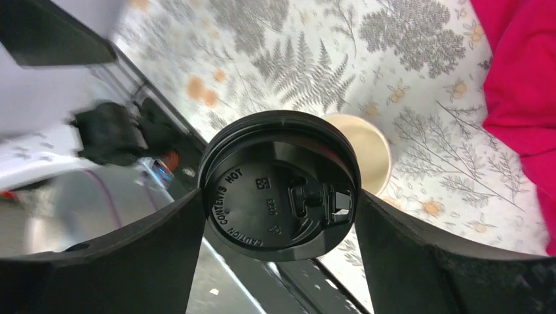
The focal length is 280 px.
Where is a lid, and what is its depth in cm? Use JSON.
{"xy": [280, 180], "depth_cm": 13.6}
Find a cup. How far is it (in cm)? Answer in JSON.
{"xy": [364, 134], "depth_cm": 33.1}
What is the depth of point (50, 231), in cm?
69.8
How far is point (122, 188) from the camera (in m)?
0.594
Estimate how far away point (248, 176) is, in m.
0.134
